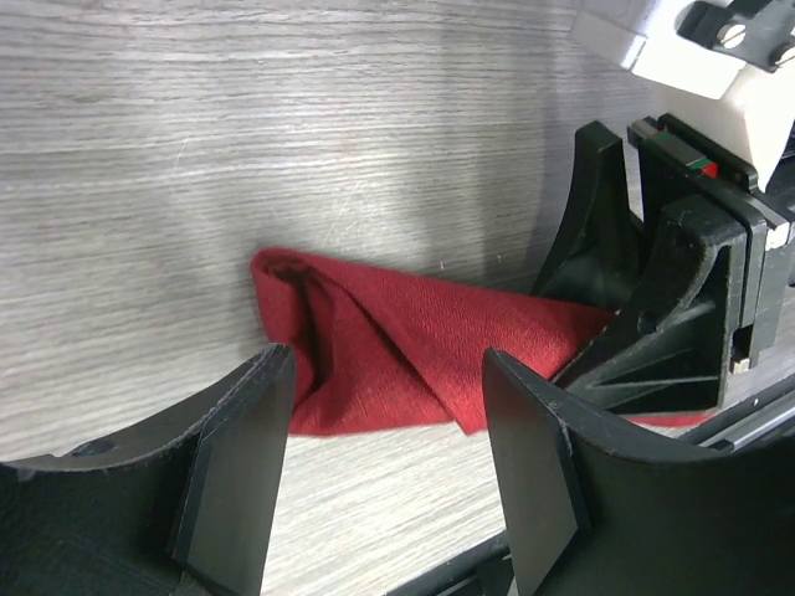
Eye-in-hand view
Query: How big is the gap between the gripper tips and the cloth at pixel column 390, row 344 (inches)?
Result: About 1.8 in.
